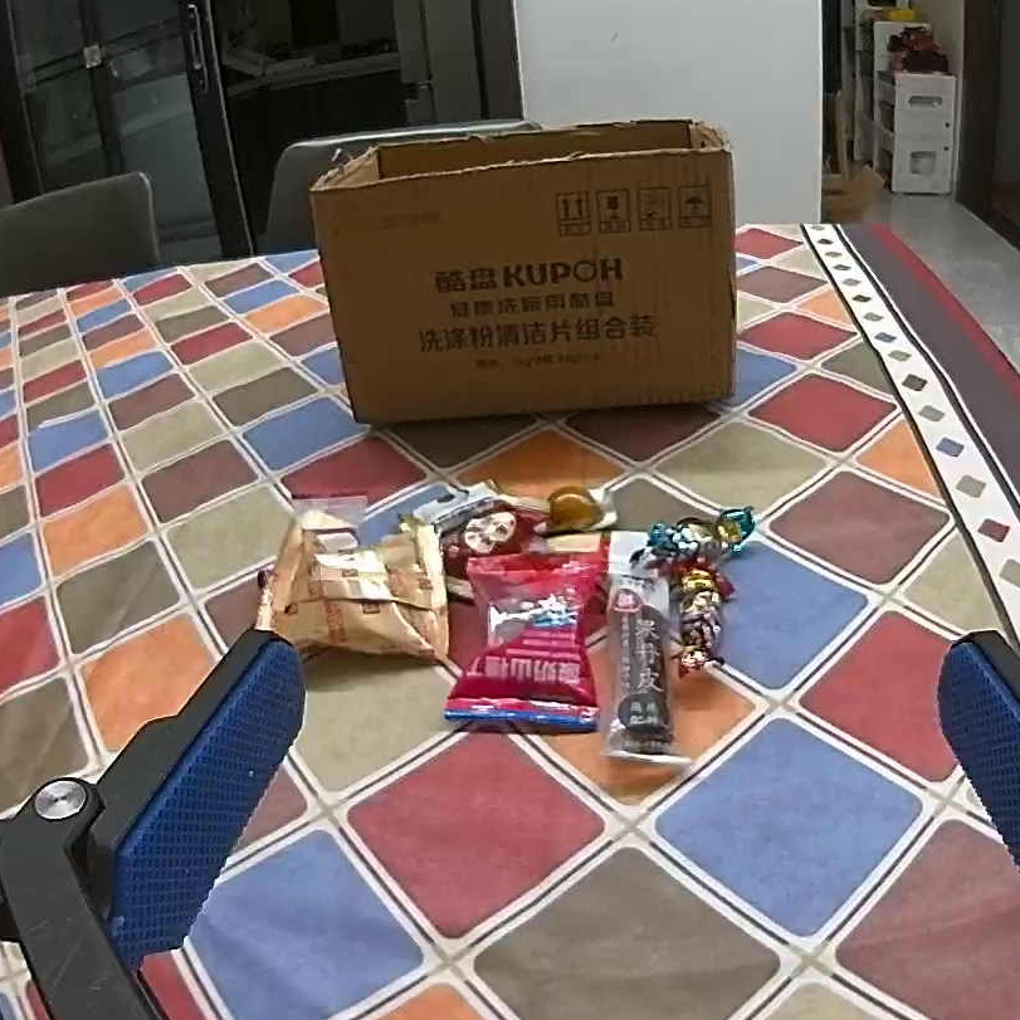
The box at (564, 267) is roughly 226mm across.
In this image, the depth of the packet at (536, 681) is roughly 272mm.
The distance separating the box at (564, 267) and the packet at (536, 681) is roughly 221mm.
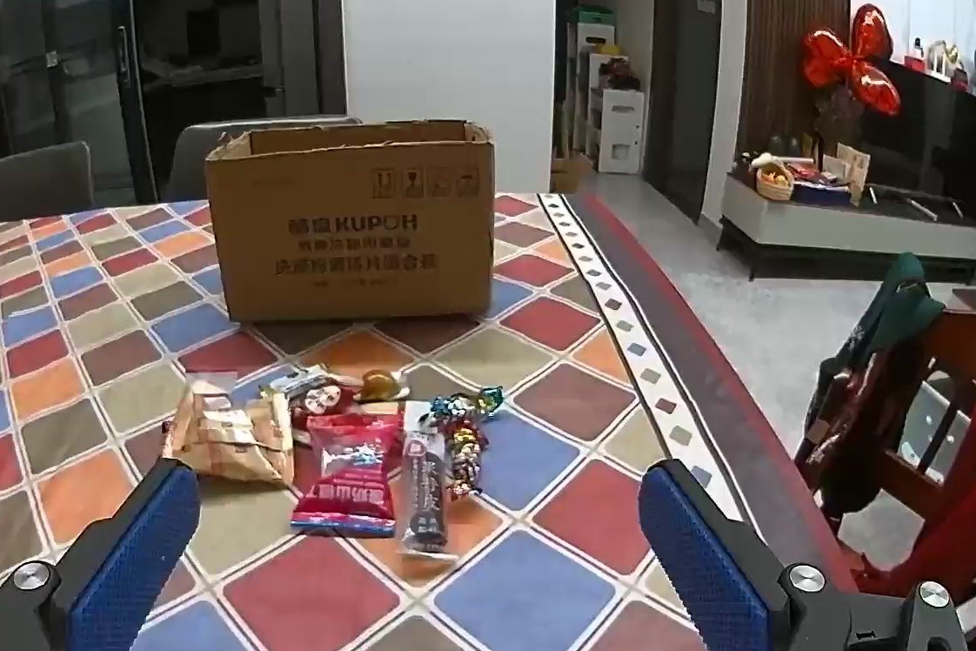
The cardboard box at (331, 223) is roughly 225mm across.
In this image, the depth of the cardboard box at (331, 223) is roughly 412mm.
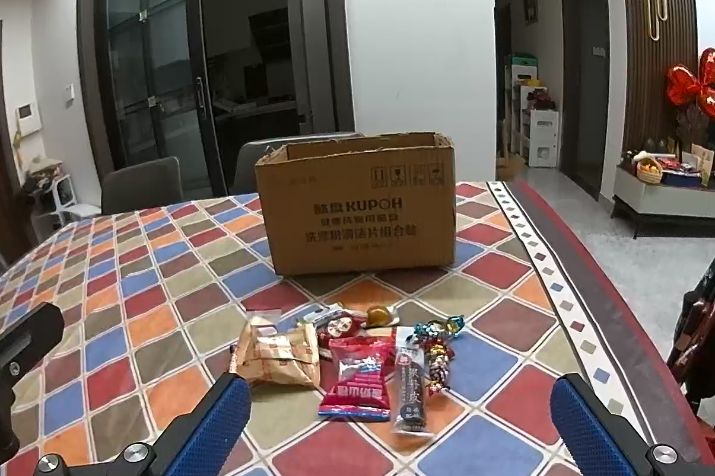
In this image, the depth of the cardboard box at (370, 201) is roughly 407mm.
